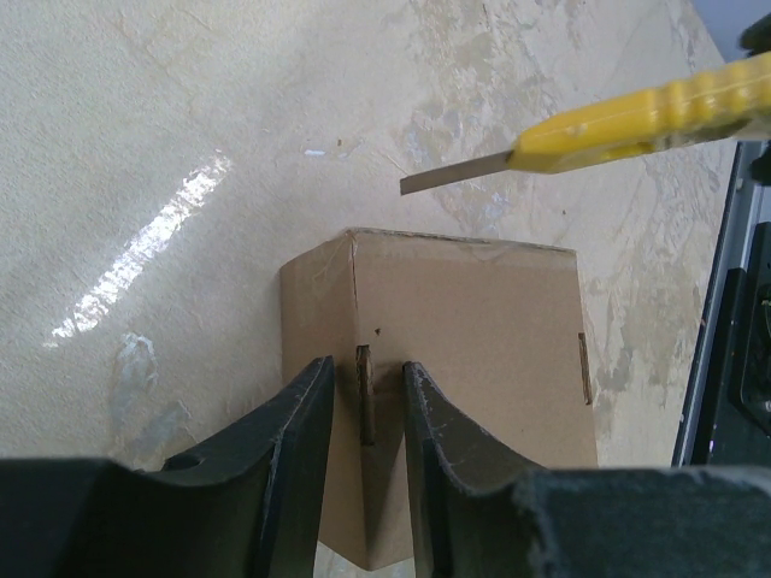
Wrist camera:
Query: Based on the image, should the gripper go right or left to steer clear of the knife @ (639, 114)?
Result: left
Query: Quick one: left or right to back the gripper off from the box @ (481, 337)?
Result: left
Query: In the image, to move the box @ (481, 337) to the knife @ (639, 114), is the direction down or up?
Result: up
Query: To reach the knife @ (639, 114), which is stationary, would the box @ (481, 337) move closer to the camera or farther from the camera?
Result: closer
